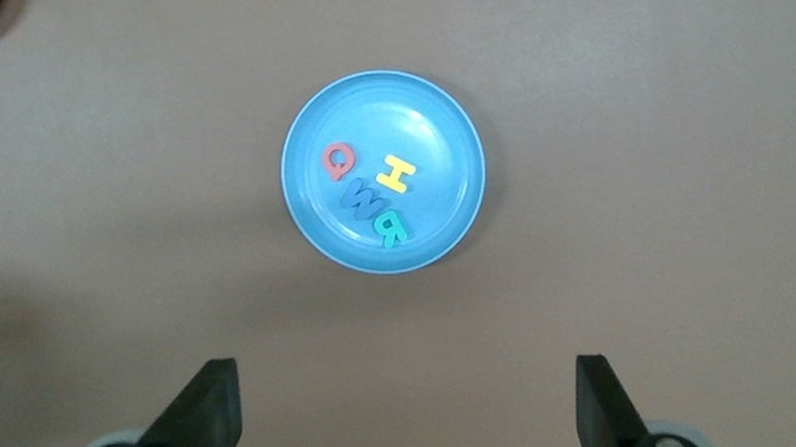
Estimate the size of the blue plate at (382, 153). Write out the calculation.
Physical size ≈ 19.8 cm
Edge pixels: (281, 172), (484, 172)
Size in pixels = 484 − 281 = 203 px
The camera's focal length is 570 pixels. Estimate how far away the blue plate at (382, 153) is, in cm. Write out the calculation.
Distance = focal length × physical size / size in pixels = 570 × 19.8 / 203 = 55.6 cm
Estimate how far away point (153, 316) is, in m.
0.602
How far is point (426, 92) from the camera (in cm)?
55.5
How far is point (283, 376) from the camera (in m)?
0.600
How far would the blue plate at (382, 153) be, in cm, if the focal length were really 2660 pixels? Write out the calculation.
Distance = focal length × physical size / size in pixels = 2660 × 19.8 / 203 = 259.4 cm
